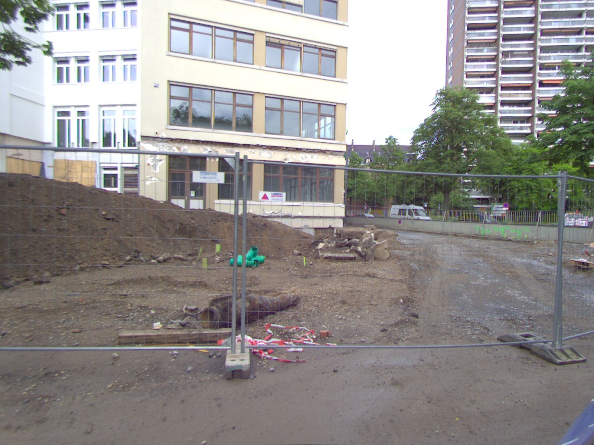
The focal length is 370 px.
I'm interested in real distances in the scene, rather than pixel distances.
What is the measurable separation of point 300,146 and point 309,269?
16148 millimetres

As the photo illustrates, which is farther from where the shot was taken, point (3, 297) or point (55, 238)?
point (55, 238)

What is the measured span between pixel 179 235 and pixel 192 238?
0.43m

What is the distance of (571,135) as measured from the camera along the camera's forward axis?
20.5 metres

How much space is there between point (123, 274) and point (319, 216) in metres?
18.2

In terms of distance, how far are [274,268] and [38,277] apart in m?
4.90

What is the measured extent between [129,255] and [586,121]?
2495cm

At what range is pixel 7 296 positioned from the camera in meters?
5.92

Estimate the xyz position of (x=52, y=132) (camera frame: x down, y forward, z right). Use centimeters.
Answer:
(-656, 2852, -1859)

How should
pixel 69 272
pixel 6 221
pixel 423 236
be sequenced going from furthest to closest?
pixel 423 236
pixel 6 221
pixel 69 272

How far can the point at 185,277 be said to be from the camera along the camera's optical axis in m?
7.77

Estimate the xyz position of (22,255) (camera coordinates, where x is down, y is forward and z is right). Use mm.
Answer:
(679, 8055, -5861)

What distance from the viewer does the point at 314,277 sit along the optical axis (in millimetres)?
8456

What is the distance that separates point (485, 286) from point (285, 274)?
4.62 meters

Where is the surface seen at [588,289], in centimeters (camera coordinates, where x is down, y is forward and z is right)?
(142, 791, 640)

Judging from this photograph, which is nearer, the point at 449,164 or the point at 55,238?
the point at 55,238

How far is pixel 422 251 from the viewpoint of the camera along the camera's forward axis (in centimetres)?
1506

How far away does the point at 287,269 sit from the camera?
930 centimetres

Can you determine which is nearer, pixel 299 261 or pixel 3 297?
pixel 3 297

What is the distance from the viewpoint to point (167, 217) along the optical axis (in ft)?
41.0

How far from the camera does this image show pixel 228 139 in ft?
75.8

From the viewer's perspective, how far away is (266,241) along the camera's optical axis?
13.1 metres

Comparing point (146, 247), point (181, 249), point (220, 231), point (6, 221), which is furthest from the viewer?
point (220, 231)
